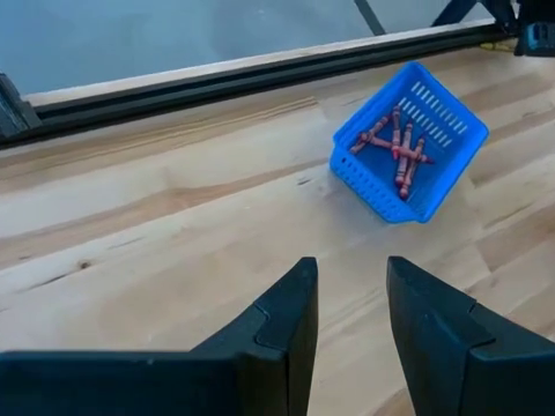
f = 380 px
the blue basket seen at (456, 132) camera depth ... 419 mm
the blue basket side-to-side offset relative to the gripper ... 139 mm right
